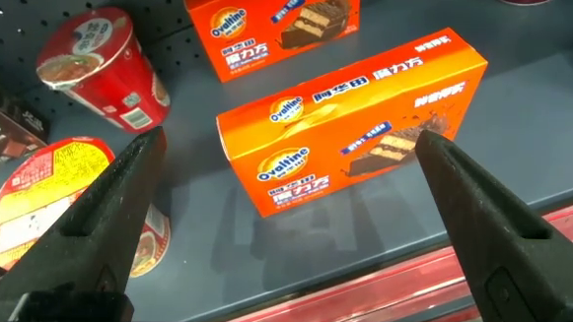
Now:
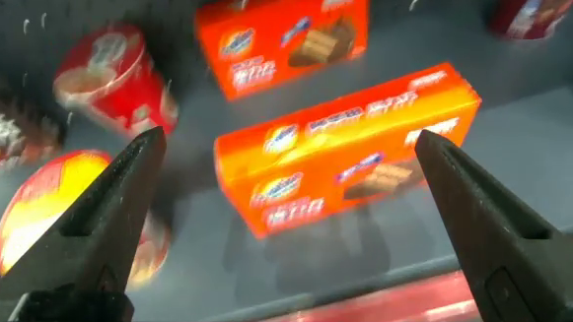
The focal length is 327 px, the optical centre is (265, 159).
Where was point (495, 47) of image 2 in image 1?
[486, 20]
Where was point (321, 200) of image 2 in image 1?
[326, 177]
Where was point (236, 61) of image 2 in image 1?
[227, 44]
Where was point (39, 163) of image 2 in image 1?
[25, 157]
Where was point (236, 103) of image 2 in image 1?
[230, 87]
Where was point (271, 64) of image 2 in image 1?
[263, 47]
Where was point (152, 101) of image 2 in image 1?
[142, 89]
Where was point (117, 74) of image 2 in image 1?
[104, 60]
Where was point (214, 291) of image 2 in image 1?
[220, 279]
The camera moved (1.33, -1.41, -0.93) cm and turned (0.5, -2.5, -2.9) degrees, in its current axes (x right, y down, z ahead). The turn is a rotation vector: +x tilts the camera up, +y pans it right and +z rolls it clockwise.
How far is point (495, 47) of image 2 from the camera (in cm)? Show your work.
Same point in image 1: (486, 20)
Lens distortion: small
Corrected for the turn = (486, 20) rotated by (-0.5, 2.5, 2.9) degrees = (514, 31)
Parallax in x = 514 − 495 = 19 px
Pixels from centre = 514 − 265 = 249 px
Depth = (focal length × move right − pixels from centre × move ahead) / parallax = (327 × 1.33 − 249 × (-0.93)) / 19 = (434.91 − (-231.57)) / 19 = 666.48 / 19 = 35.1 cm
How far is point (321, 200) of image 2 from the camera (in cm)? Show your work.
Same point in image 1: (326, 177)
Lens distortion: small
Corrected for the turn = (326, 177) rotated by (-0.5, 2.5, 2.9) degrees = (340, 183)
Parallax in x = 340 − 321 = 19 px
Pixels from centre = 340 − 265 = 75 px
Depth = (focal length × move right − pixels from centre × move ahead) / parallax = (327 × 1.33 − 75 × (-0.93)) / 19 = (434.91 − (-69.75)) / 19 = 504.66 / 19 = 26.6 cm
